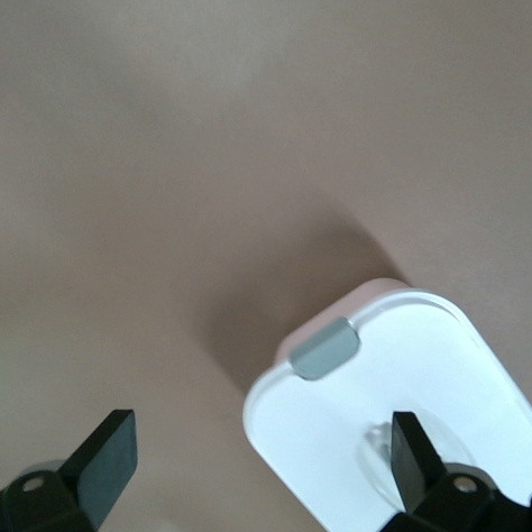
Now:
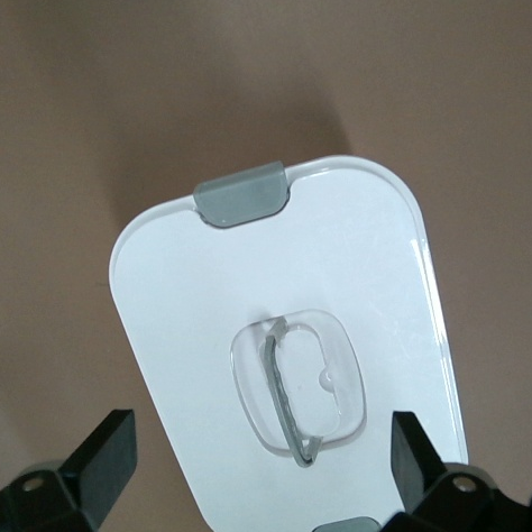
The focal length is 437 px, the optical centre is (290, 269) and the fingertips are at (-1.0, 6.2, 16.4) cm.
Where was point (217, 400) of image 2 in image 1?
[359, 496]
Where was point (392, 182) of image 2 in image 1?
[434, 302]
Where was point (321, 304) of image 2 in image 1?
[412, 404]
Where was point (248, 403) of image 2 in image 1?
[383, 490]
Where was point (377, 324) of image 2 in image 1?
[460, 403]
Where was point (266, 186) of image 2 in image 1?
[341, 341]
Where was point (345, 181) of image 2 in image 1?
[398, 315]
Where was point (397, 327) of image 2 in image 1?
[476, 400]
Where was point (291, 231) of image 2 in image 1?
[370, 363]
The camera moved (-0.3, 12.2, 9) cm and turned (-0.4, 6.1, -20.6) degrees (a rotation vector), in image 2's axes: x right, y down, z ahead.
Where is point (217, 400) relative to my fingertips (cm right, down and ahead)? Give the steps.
Same point in image 1: (359, 496)
Lens distortion: small
Without the rotation = (359, 496) rotated by (0.4, -6.1, 20.6) degrees = (230, 493)
Shift in y = 493 − 400 = 93 px
Pixels from centre = 493 − 269 = 224 px
Depth = (focal length × move down − pixels from centre × move ahead) / shift = (437 × 12.2 − 224 × 9) / 93 = (5331.4 − 2016) / 93 = 3315.4 / 93 = 35.6 cm
Right of the camera = (x − centre x) × depth / focal length = (217 − 290) × 35.6 / 437 = -5.9 cm
Down from the camera = (y − centre y) × depth / focal length = (400 − 269) × 35.6 / 437 = 10.7 cm
Offset = (right, down, depth) − fingertips = (-5.9, 10.7, 35.6) − (-1.0, 6.2, 16.4) = (-4.9, 4.5, 19.2) cm
Between the fingers? no
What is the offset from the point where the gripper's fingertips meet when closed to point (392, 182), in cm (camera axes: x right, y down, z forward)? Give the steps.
Same point in image 1: (434, 302)
Lens distortion: small
Without the rotation = (434, 302) rotated by (0.4, -6.1, 20.6) degrees = (365, 337)
Shift in y = 337 − 182 = 155 px
Pixels from centre = 337 − 269 = 68 px
Depth = (focal length × move down − pixels from centre × move ahead) / shift = (437 × 12.2 − 68 × 9) / 155 = (5331.4 − 612) / 155 = 4719.4 / 155 = 30.4 cm
Right of the camera = (x − centre x) × depth / focal length = (392 − 290) × 30.4 / 437 = 7.1 cm
Down from the camera = (y − centre y) × depth / focal length = (182 − 269) × 30.4 / 437 = -6.1 cm
Offset = (right, down, depth) − fingertips = (7.1, -6.1, 30.4) − (-1.0, 6.2, 16.4) = (8.1, -12.3, 14.0) cm
Between the fingers? no
